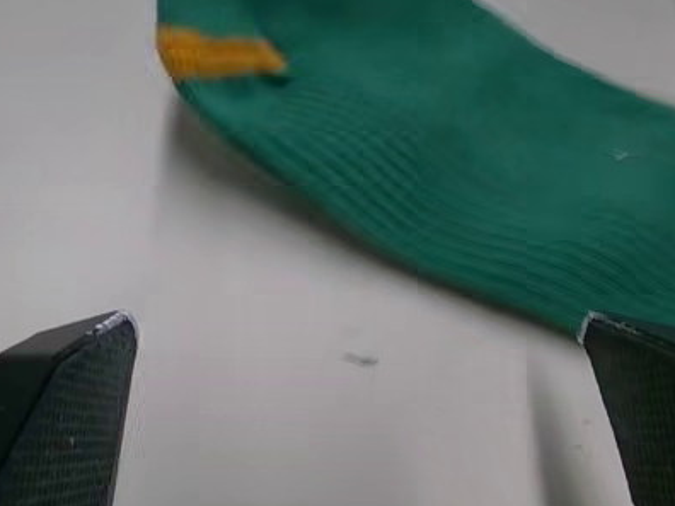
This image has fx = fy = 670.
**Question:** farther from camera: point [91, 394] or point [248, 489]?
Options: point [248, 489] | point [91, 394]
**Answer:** point [248, 489]

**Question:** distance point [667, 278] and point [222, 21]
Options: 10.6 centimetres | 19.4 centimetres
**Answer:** 10.6 centimetres

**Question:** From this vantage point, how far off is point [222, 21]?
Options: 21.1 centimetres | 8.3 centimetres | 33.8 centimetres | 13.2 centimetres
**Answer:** 13.2 centimetres

